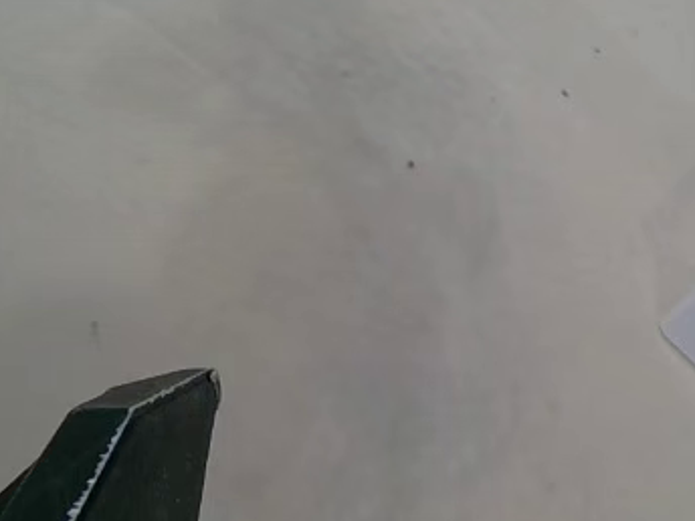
* **farther target (pixel (251,53), pixel (154,344)):** pixel (251,53)
* **farther target (pixel (649,55), pixel (504,429)):** pixel (649,55)
* **pixel (665,243) or pixel (273,316) farther away:** pixel (665,243)
* **pixel (415,356) z distance from camera:** 25.5 centimeters
